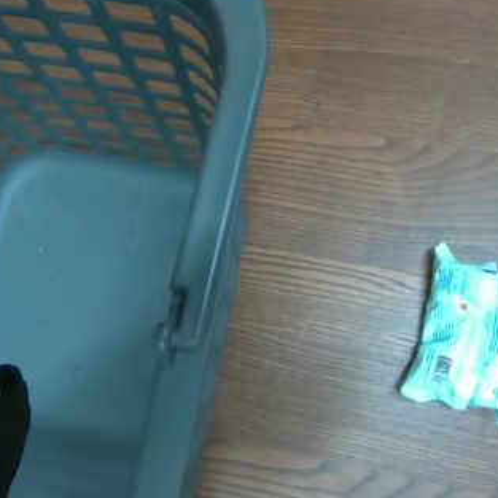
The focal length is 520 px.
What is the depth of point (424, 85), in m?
0.494
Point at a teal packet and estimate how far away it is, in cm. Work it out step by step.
Location: (459, 373)
Edge pixels: (452, 406), (486, 265)
Size in the image = √((486 − 452)² + (406 − 265)²) = 145 px
Real size ≈ 11.3 cm
Depth = focal length × real size ÷ size in the image = 520 × 11.3 ÷ 145 = 40.5 cm
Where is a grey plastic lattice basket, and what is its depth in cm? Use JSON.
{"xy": [24, 62], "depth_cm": 32.0}
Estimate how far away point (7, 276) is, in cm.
43.9
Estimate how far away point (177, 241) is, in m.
0.442
